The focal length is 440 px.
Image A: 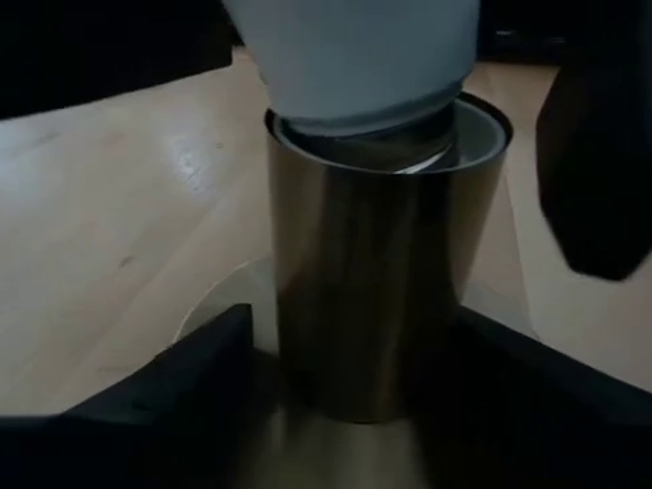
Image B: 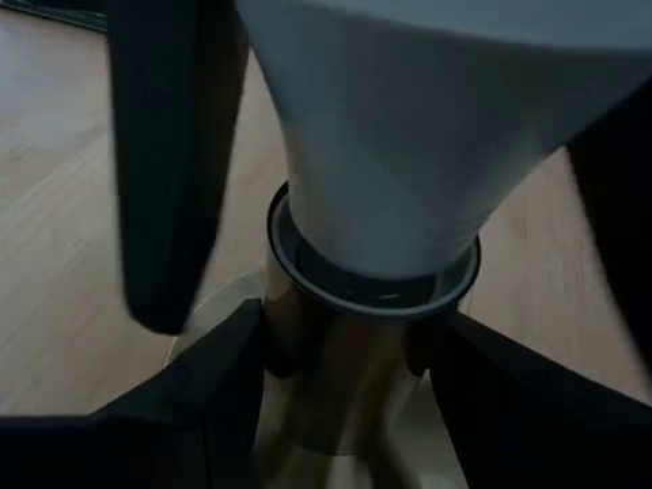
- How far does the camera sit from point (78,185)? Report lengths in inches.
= 7.7
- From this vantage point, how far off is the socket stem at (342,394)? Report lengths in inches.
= 3.7
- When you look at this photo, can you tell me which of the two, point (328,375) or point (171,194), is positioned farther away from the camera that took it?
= point (328,375)
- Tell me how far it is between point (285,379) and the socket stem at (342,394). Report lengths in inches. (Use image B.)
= 0.6
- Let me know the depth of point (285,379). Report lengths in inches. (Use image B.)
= 4.0
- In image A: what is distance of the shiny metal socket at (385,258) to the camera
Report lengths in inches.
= 3.0
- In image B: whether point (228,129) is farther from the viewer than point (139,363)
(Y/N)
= N
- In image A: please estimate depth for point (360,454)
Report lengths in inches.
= 4.1
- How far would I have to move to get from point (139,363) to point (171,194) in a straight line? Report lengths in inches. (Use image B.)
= 4.3
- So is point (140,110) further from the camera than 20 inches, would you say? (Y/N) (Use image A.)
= N
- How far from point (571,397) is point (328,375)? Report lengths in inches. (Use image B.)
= 1.7
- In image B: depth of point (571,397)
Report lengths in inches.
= 2.5
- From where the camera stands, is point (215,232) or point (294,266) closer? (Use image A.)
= point (294,266)
